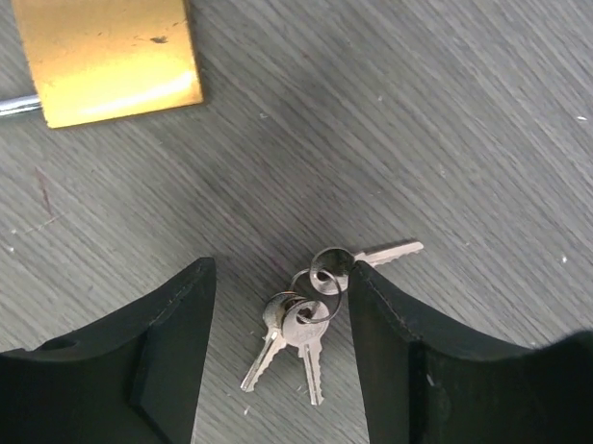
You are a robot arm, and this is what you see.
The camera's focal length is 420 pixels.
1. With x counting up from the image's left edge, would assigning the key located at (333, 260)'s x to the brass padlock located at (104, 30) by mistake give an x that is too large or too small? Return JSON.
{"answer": "too large"}
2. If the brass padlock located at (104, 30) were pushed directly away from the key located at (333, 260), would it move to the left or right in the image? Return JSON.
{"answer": "left"}
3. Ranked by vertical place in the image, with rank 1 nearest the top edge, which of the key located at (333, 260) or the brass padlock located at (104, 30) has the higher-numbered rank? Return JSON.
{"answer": "the key"}
